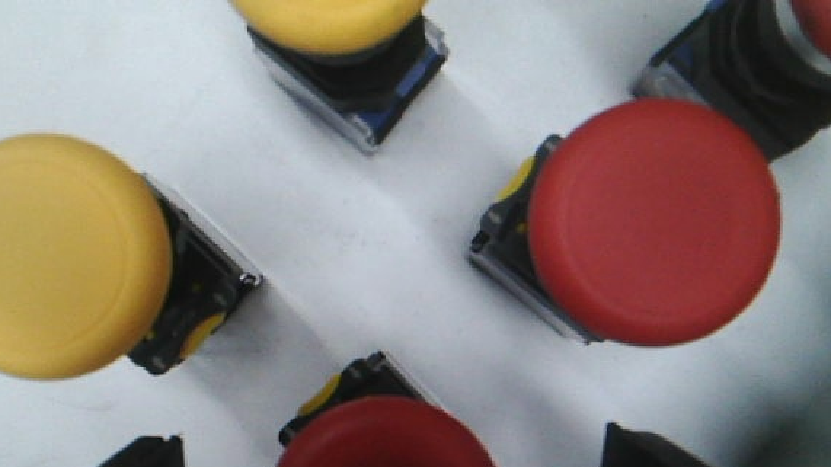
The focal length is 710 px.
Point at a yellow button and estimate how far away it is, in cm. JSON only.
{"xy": [48, 258], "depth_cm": 10.9}
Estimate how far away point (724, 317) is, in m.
0.11
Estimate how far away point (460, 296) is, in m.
0.18
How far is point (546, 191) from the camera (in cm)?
11.1
